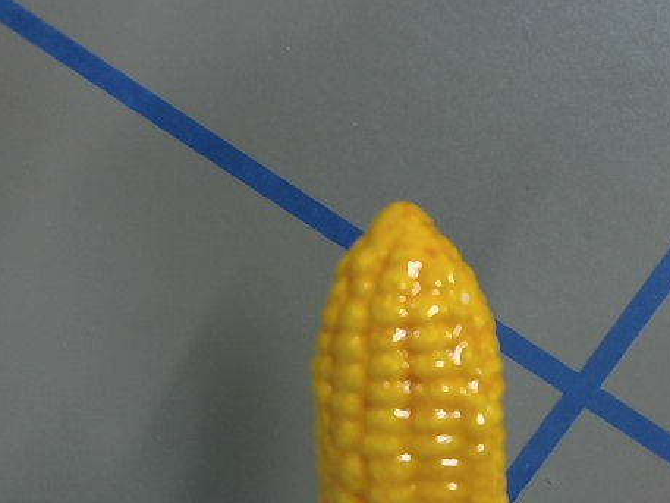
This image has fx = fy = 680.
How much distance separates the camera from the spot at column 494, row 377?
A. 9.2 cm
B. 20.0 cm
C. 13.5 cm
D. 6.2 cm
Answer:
C
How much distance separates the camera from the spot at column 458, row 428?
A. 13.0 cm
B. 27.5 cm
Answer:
A
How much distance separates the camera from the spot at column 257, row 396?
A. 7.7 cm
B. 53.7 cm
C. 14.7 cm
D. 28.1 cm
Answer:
D
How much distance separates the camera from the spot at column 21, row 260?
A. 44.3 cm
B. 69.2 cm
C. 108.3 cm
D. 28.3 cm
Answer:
D
